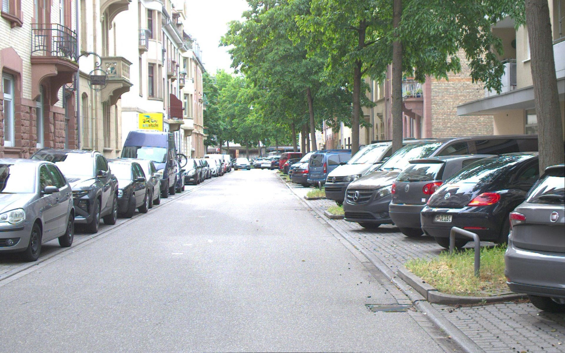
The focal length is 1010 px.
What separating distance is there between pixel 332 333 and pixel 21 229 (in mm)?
6492

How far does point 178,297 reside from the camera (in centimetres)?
1097

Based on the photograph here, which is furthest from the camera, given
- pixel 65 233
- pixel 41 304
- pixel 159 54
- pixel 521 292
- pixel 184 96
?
pixel 184 96

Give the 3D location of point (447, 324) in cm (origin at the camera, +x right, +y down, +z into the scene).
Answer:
(155, 141, 941)

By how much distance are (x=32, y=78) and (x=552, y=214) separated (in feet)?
73.3

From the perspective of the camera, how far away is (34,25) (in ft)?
95.0

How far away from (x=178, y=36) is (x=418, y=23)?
53.7 meters

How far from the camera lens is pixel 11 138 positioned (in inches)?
1031

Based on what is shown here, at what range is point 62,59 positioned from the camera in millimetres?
29484

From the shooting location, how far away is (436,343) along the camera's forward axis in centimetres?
845

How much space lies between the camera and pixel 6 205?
1412 centimetres

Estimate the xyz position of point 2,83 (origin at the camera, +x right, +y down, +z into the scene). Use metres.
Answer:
(-6.97, -2.23, 25.31)

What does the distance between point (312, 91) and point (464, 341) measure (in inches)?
2574

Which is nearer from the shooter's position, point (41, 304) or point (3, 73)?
point (41, 304)

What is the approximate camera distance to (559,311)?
31.0ft

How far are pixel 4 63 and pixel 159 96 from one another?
35.8m

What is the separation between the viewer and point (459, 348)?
327 inches

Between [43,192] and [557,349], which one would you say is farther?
[43,192]

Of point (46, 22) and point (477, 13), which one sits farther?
point (46, 22)

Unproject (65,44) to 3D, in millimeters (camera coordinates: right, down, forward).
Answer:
(-7102, -4205, 33307)

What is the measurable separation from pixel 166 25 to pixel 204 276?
50506mm

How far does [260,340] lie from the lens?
851 cm

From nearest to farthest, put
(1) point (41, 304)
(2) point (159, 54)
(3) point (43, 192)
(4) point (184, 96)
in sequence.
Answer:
(1) point (41, 304) → (3) point (43, 192) → (2) point (159, 54) → (4) point (184, 96)
